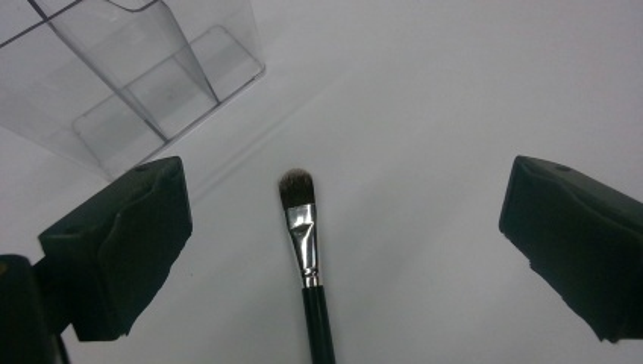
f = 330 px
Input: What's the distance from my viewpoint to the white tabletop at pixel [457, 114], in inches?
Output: Its depth is about 8.7 inches.
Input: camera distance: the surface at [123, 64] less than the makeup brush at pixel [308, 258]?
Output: Yes.
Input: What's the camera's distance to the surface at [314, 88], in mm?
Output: The surface at [314, 88] sits about 228 millimetres away.
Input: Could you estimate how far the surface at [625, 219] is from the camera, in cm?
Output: About 6.0 centimetres from the camera.
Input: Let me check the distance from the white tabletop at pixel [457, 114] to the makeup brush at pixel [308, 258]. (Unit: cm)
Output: Estimated: 13.7 centimetres.
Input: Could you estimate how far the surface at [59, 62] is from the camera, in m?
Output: Estimated at 0.130 metres.
